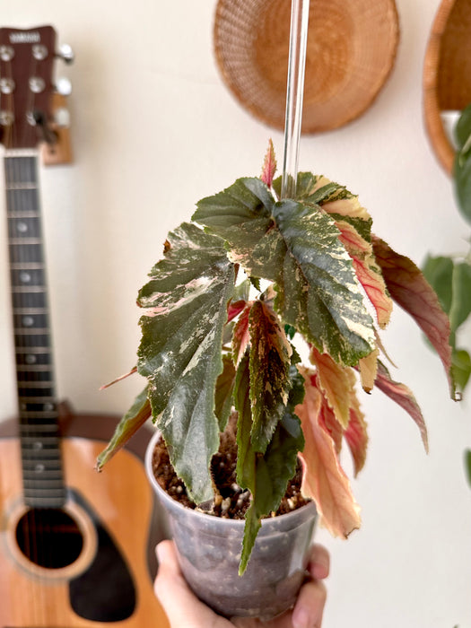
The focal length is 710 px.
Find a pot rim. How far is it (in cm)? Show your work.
Position in the image: (200, 513)
Edge pixels: (146, 472), (315, 513)
Size in pixels = sqrt((315 - 146)^2 + (513 - 472)^2) = 174 px
Physical size: about 11.9 cm
Depth = focal length * physical size / size in pixels = 710 * 11.9 / 174 = 48.6 cm
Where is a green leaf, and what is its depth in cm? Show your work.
Position in the image: (186, 350)
Edge pixels: (186, 223), (188, 492)
Size in pixels = sqrt((188 - 186)^2 + (492 - 223)^2) = 269 px
Physical size: about 14.3 cm
Depth = focal length * physical size / size in pixels = 710 * 14.3 / 269 = 37.7 cm
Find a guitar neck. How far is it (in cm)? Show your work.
Position in the image: (33, 335)
Edge pixels: (20, 152), (44, 505)
Size in pixels = sqrt((44 - 20)^2 + (505 - 152)^2) = 354 px
Physical size: about 41.6 cm
Depth = focal length * physical size / size in pixels = 710 * 41.6 / 354 = 83.4 cm
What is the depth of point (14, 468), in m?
0.889
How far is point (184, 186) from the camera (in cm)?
85.4
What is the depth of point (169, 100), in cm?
82.4
